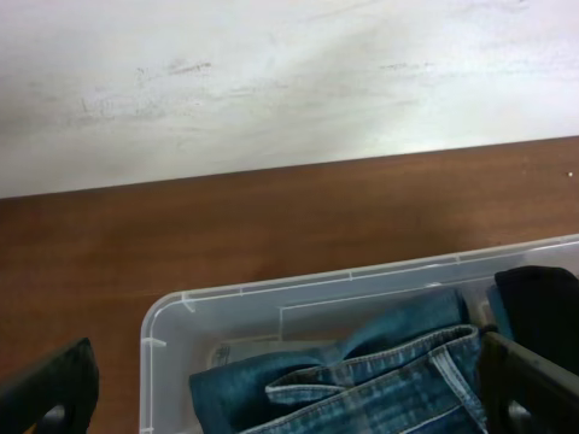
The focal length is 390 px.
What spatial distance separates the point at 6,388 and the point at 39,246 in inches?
18.65

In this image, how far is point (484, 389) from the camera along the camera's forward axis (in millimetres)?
92

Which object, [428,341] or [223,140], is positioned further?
[223,140]

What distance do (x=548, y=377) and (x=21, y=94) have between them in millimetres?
429

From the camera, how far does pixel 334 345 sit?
300mm

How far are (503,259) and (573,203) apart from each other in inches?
9.40

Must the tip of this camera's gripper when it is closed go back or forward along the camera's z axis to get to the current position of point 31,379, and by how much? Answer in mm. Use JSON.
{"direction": "back", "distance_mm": 22}

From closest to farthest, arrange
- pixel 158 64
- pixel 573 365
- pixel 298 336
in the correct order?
pixel 573 365, pixel 158 64, pixel 298 336

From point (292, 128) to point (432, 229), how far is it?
7.68 inches

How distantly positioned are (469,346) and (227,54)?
29.8cm

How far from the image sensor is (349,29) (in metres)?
0.321

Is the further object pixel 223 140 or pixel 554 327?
pixel 223 140

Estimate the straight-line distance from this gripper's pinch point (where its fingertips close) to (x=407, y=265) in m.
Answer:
0.204

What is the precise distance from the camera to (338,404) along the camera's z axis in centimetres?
27.0

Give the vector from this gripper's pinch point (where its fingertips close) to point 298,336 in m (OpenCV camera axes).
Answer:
(0.010, 0.078, 0.269)

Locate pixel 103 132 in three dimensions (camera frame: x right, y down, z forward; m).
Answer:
(-0.194, -0.089, 0.406)

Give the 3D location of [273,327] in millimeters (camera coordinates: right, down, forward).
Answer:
(-14, 98, 346)

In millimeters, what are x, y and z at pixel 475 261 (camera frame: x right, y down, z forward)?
(135, 32, 284)

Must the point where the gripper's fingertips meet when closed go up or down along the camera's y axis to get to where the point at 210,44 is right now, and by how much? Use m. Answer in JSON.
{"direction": "up", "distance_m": 0.176}

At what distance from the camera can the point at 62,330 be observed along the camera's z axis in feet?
1.382

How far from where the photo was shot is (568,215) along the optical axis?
0.444m

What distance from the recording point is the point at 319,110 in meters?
0.406

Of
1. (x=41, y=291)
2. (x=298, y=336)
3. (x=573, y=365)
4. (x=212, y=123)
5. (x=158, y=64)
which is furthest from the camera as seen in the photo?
(x=41, y=291)

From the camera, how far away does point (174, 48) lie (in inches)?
12.73

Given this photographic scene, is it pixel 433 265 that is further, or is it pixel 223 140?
pixel 223 140

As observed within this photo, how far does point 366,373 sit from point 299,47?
0.871 feet

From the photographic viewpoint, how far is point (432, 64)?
1.190 ft
